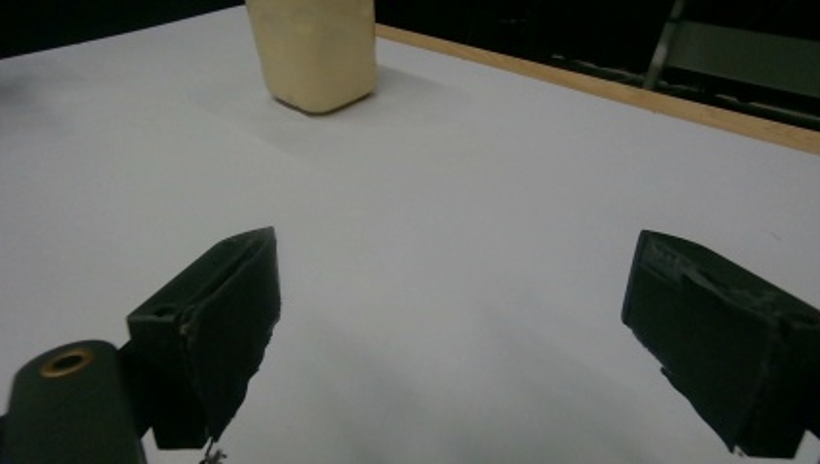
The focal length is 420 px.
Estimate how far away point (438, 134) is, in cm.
33.8
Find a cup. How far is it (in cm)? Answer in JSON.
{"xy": [314, 51], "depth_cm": 32.0}
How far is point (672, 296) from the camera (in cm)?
7.8
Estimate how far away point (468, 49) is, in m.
0.55
